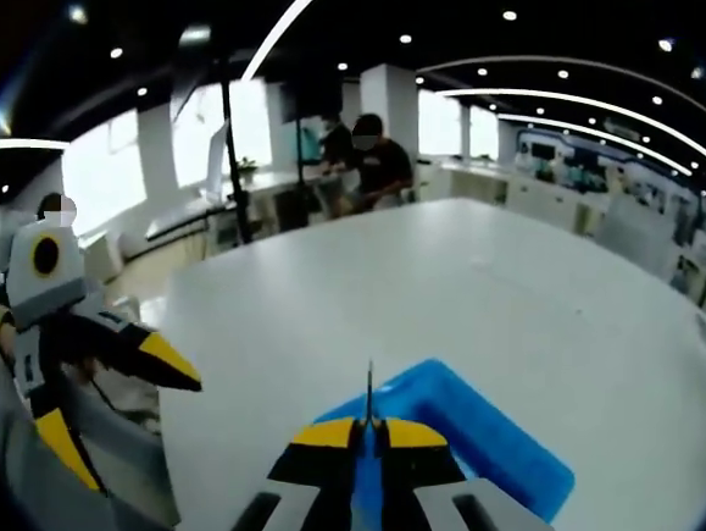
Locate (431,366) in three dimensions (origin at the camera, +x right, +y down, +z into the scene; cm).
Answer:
(6.7, 8.6, 20.3)

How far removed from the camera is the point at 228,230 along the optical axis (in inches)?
78.42

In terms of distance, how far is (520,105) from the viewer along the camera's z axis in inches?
153.26

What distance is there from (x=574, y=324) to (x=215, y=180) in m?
0.97

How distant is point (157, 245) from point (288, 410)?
4372 millimetres

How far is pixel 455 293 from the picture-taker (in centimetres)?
39.2

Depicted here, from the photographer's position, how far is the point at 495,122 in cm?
473.6

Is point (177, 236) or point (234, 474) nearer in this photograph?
point (234, 474)

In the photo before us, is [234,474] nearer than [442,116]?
Yes

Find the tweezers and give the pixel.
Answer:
(370, 393)

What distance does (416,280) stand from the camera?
437 mm

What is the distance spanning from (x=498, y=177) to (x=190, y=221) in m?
2.83

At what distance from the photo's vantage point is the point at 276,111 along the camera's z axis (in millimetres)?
3356

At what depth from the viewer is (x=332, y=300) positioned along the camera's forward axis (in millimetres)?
394

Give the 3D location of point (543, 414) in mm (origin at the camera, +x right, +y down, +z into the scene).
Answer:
(195, 147, 177)

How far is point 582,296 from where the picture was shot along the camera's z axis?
0.35 m

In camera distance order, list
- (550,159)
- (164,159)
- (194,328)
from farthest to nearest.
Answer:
(550,159), (164,159), (194,328)

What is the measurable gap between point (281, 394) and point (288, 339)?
0.09 metres
